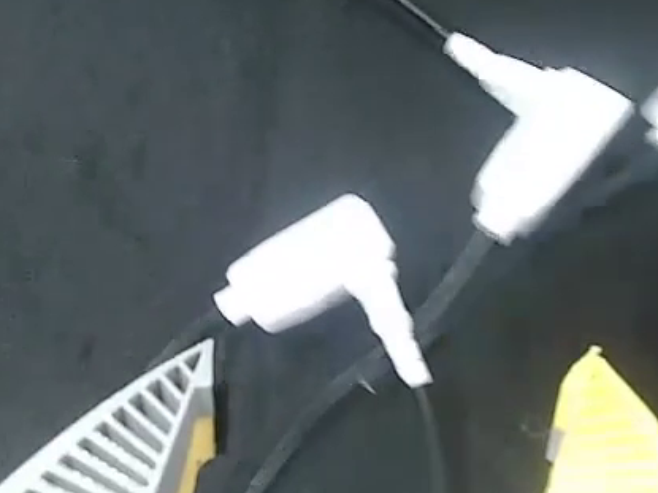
Give me the depth of pixel (498,403). 23.6 centimetres
Could you estimate how much farther pixel (81,24) is from the camera than the angled white connector @ (308,271)? 3.9 centimetres
Please determine how far apart pixel (262,138) and the angled white connector @ (308,271) are. 5.8 centimetres
What distance separates pixel (205,279) from the camera? 24.3 centimetres
